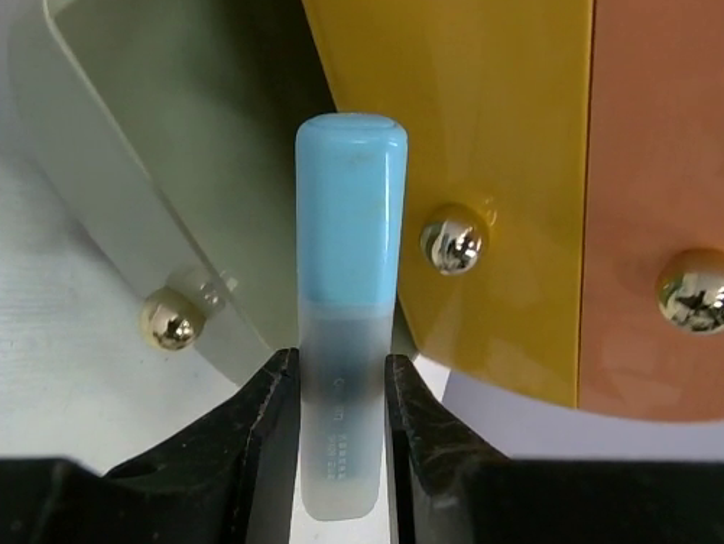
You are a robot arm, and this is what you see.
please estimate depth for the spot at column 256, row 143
About 0.258 m
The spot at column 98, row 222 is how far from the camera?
About 0.184 m
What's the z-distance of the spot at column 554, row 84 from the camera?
About 0.139 m
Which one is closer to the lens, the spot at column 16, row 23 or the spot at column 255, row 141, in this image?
The spot at column 16, row 23
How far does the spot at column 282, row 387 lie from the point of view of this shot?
About 0.112 m
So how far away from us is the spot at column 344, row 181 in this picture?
About 0.120 m
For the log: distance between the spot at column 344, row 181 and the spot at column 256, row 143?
About 0.150 m
